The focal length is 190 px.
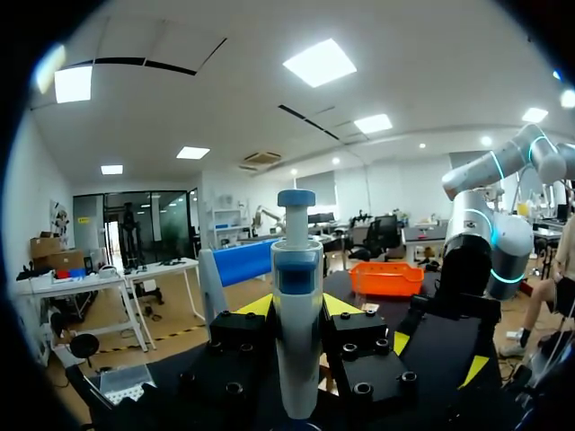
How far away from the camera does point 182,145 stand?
114.55 inches

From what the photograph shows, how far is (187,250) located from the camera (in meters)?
5.323

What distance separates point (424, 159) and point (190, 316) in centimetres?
610.0

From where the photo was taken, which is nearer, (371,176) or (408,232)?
(408,232)

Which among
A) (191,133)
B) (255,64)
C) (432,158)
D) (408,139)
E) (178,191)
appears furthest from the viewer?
(178,191)

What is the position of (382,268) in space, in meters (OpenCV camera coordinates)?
(0.369, 0.188, 0.749)

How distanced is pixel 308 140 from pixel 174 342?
3.970 meters

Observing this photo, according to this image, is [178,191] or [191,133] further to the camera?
[178,191]

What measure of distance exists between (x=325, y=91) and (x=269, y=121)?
1.079m

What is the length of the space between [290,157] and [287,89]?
274.0cm

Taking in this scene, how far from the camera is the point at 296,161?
188.07 inches

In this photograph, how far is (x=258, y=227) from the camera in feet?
10.994

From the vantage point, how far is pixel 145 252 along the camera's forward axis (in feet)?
13.624

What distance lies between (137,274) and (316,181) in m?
5.758

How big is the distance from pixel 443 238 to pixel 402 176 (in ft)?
12.320

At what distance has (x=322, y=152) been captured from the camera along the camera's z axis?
4305mm

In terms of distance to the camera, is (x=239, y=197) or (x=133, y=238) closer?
(x=133, y=238)

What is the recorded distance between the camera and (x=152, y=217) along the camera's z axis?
174.39 inches

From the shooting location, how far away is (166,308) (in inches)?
80.24

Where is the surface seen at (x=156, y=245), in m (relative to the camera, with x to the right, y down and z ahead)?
(-4.081, 0.617, 4.469)

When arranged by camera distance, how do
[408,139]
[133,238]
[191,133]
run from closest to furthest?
[133,238] < [191,133] < [408,139]

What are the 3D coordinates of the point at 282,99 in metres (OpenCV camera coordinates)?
(-0.184, -1.661, 2.130)

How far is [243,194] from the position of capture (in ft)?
17.996
